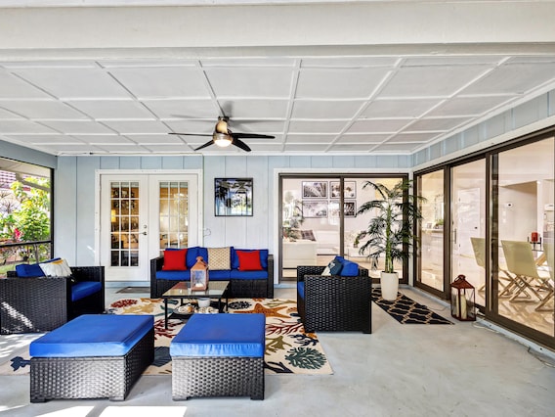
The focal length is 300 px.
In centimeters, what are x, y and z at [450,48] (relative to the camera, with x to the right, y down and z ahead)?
(101, -93, 182)

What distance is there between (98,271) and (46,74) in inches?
103

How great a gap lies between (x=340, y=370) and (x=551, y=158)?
290cm

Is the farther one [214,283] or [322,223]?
[322,223]

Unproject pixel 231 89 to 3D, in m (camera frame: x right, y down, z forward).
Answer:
(-0.45, -1.15, 2.94)

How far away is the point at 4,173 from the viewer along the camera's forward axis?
5694 mm

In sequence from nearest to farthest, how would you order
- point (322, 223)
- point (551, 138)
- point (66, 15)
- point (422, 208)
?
point (66, 15) → point (551, 138) → point (422, 208) → point (322, 223)

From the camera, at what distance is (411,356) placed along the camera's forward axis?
9.83ft

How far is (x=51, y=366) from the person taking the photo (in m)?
2.11

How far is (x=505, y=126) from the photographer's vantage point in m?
3.59

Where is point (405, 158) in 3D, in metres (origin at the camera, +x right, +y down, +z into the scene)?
(2.50, -0.98, 6.04)

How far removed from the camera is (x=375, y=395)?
2.33 meters

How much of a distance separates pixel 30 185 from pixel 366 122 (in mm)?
6613

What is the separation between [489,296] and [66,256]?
7.09 meters

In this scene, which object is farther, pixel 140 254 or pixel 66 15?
pixel 140 254

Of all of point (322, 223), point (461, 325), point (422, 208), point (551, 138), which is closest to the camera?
point (551, 138)

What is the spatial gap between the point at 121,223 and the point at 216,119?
3477mm

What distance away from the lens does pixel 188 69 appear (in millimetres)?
2546

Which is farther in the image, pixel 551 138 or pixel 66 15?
pixel 551 138

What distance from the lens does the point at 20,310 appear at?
3.35 metres

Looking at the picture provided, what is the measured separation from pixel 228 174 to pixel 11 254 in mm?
4170

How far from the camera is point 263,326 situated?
8.11 feet

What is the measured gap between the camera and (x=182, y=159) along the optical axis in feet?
19.6
